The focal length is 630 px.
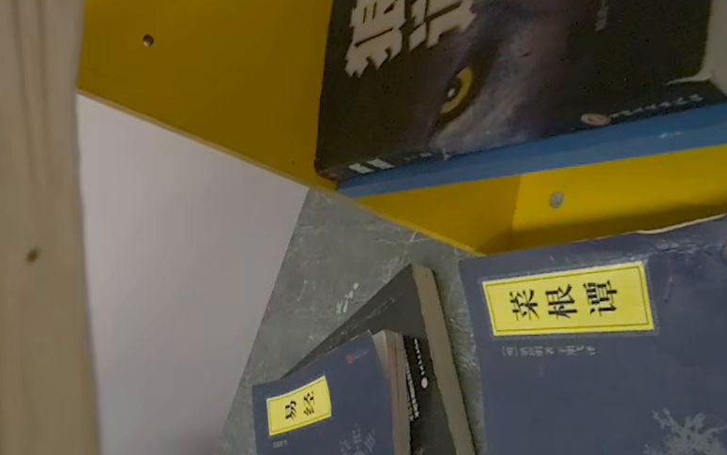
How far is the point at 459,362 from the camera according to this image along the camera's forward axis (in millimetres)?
467

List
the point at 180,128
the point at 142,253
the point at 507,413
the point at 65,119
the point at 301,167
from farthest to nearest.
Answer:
the point at 142,253, the point at 507,413, the point at 301,167, the point at 180,128, the point at 65,119

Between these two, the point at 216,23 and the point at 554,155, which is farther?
the point at 216,23

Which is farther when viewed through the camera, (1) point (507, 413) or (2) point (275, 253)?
(2) point (275, 253)

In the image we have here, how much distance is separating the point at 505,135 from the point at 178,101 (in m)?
0.163

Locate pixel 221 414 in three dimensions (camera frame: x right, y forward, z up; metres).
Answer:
(-0.178, 0.775, -0.215)

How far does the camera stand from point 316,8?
0.369 meters

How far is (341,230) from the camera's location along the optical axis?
64.6 centimetres

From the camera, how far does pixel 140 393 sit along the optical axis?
2.364 feet

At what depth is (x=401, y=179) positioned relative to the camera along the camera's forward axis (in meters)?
0.321

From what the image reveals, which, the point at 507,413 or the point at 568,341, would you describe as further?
the point at 507,413

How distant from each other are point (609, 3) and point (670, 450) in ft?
0.649

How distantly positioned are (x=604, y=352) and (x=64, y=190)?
330mm

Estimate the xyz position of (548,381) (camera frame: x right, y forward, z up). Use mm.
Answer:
(93, 382, -76)

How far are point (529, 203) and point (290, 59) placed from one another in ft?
0.590

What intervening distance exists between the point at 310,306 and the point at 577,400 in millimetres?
331

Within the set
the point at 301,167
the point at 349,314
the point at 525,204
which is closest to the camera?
the point at 301,167

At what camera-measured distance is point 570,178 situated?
0.417 m

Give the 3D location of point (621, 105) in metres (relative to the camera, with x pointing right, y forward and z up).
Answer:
(0.075, 0.215, 0.036)

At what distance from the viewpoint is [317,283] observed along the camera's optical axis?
655 millimetres

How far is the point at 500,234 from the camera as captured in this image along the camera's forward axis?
0.440 m

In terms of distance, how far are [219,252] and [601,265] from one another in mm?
472

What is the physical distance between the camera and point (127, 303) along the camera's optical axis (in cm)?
69.5
